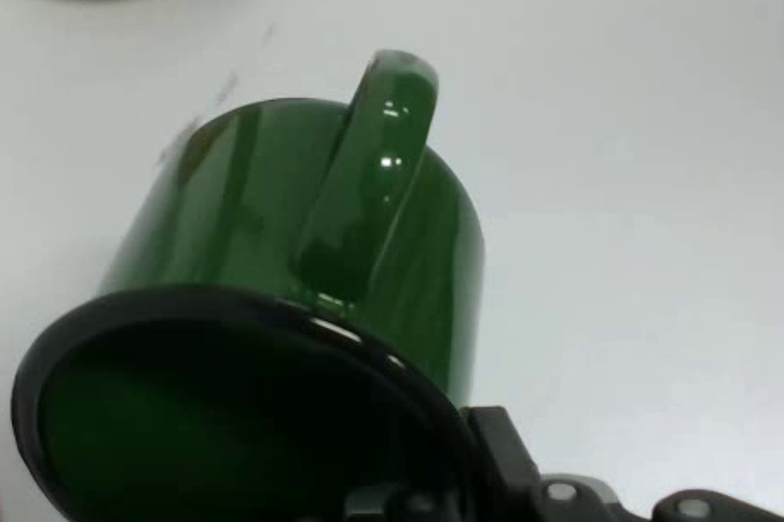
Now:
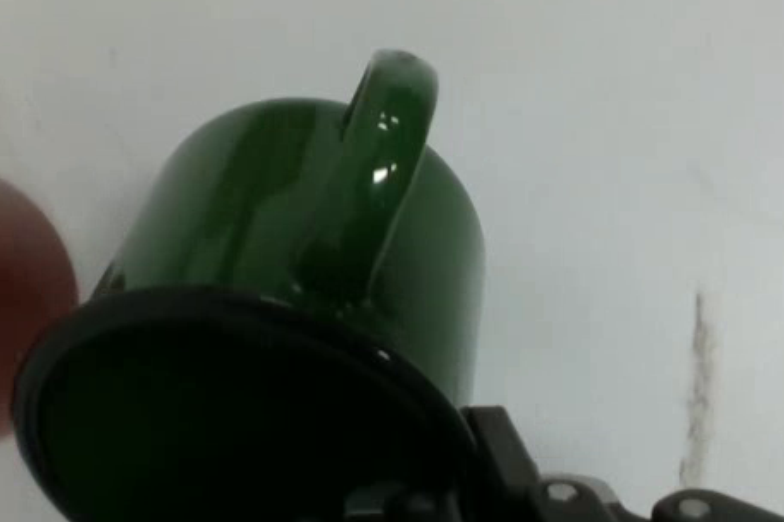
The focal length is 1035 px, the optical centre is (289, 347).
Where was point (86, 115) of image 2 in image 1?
hidden
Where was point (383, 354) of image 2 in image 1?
moved
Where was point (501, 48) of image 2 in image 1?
hidden
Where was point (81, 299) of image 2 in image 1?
out of view
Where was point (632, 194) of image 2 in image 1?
hidden
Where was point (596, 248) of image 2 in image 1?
out of view
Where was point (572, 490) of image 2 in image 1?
on the gripper
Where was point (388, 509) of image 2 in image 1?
on the gripper
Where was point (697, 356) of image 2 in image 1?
out of view
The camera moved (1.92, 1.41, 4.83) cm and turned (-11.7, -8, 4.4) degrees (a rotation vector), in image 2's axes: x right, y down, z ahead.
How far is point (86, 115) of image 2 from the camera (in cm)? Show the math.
Match in image 1: hidden, so can't triangulate
Depth: about 30.0 cm
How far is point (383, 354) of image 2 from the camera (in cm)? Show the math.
Match in image 1: it moved, so can't triangulate
Depth: about 16.3 cm
